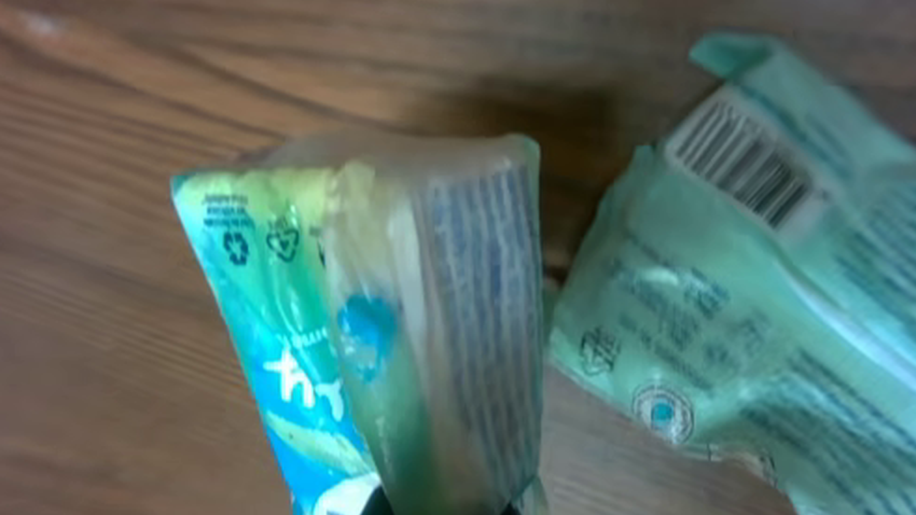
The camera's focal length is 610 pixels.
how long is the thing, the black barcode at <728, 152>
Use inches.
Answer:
0.9 inches
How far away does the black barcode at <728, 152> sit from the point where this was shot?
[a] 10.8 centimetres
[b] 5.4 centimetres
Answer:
[a]
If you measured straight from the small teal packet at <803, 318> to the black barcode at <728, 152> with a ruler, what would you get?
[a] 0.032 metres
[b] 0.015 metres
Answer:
[a]
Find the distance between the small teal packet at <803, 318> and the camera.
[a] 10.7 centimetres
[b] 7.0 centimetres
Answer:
[a]
